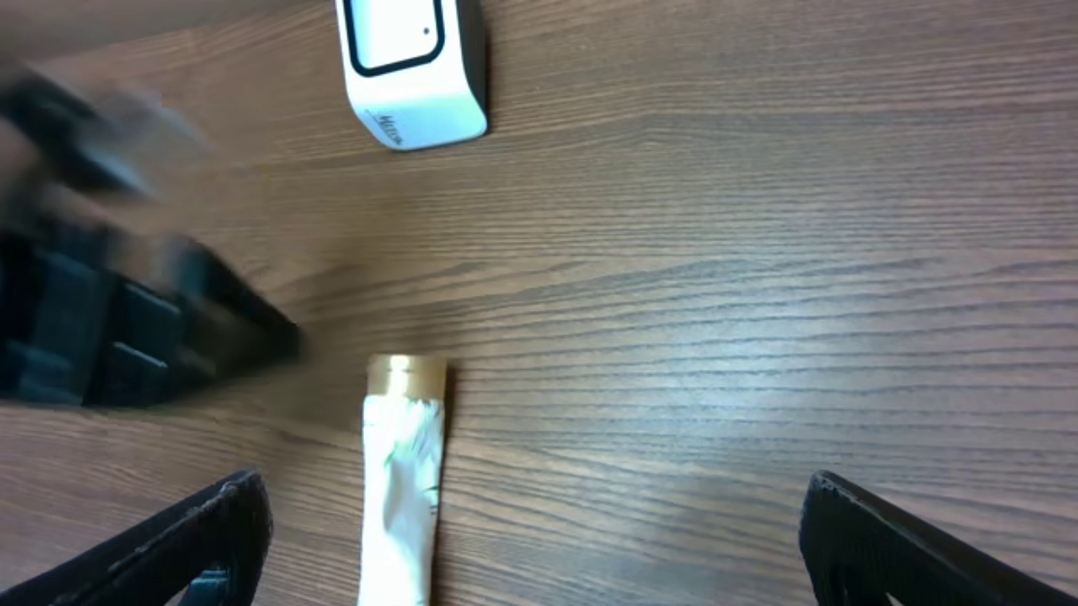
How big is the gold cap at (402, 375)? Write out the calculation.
Physical span ≈ 4.8 cm
Edges: (367, 374), (445, 378)
Span in the image = √((445 - 367)² + (378 - 374)²) = 78 px
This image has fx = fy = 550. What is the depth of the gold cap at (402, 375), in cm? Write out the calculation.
Depth = focal length · physical span / span in the image = 550 · 4.8 / 78 = 33.8 cm
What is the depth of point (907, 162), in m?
0.31
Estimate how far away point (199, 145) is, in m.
0.51
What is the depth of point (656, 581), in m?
0.30
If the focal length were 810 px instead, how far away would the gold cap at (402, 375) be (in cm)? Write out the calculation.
Depth = focal length · physical span / span in the image = 810 · 4.8 / 78 = 49.8 cm
